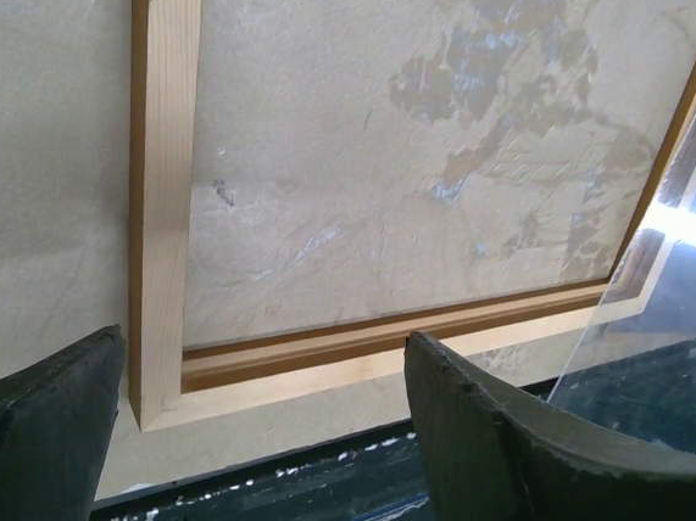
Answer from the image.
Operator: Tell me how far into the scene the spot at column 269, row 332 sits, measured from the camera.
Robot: The camera is 0.230 metres from the spot at column 269, row 332.
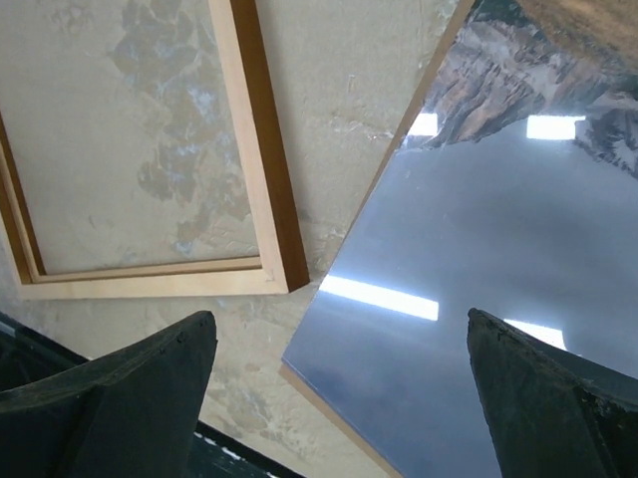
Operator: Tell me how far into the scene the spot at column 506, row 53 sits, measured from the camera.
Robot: The camera is 0.169 metres from the spot at column 506, row 53.
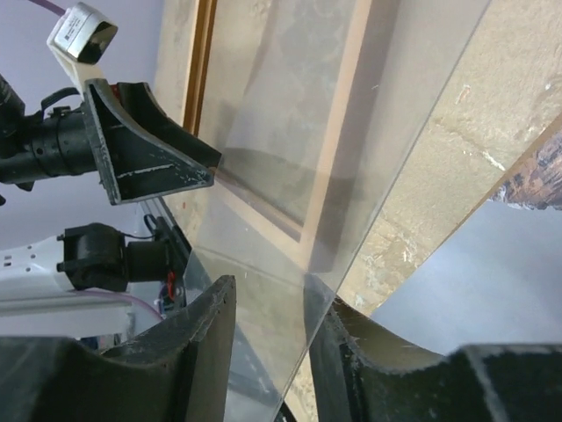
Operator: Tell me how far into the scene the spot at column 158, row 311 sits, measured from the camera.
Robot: The camera is 0.626 metres from the spot at column 158, row 311.
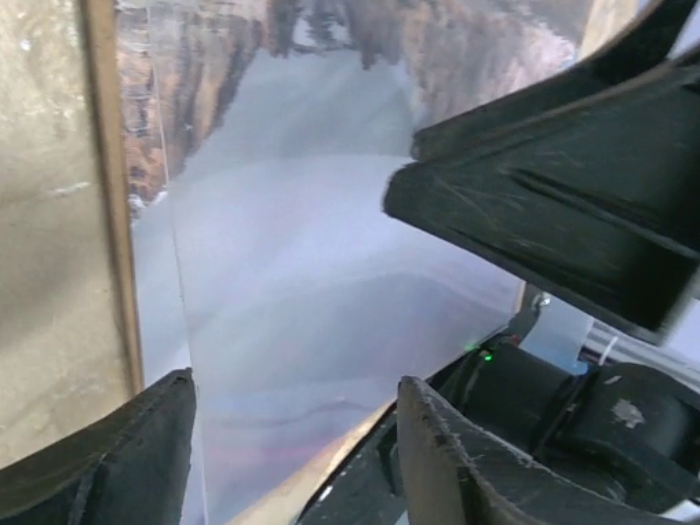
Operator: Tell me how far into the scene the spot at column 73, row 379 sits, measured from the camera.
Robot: The camera is 0.165 metres from the spot at column 73, row 379.
